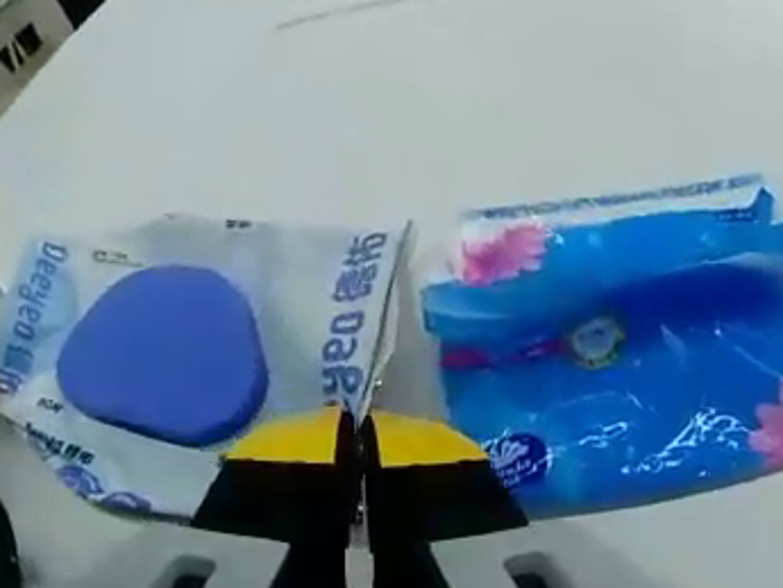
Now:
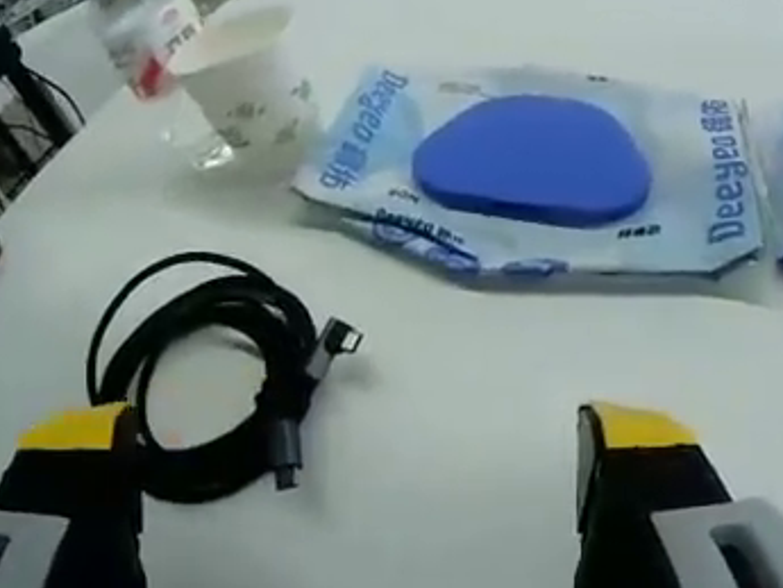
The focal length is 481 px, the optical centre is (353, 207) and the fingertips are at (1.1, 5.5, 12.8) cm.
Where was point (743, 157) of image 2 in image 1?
[361, 356]
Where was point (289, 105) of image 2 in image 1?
out of view
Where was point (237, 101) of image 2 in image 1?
out of view
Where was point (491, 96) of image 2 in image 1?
[134, 266]
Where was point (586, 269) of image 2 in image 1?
[169, 512]
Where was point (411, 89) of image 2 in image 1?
[71, 261]
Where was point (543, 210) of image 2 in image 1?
[150, 428]
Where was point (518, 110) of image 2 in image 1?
[149, 287]
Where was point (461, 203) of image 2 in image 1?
[93, 413]
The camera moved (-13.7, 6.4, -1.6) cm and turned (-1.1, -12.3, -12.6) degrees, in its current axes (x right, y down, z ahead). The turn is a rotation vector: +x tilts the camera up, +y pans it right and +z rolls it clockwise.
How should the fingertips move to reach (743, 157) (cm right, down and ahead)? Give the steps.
Match in image 1: (361, 356)
Lens distortion: too large to triangulate
Estimated depth: about 15.1 cm
Right of the camera: about 16.3 cm
Down from the camera: about -2.1 cm
From the fingertips = (right, down, depth) - fingertips = (16.3, -2.1, 15.1) - (1.1, 5.5, 12.8) = (15.2, -7.6, 2.3) cm
Between the fingers? no
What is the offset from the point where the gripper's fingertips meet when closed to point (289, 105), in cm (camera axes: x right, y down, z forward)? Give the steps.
Match in image 1: out of view, so can't triangulate
Estimated depth: about 24.5 cm
Right of the camera = (x - centre x) * depth / focal length = (289 - 353) * 24.5 / 481 = -3.3 cm
Down from the camera = (y - centre y) * depth / focal length = (105 - 207) * 24.5 / 481 = -5.2 cm
From the fingertips = (right, down, depth) - fingertips = (-3.3, -5.2, 24.5) - (1.1, 5.5, 12.8) = (-4.4, -10.7, 11.7) cm
Between the fingers? no
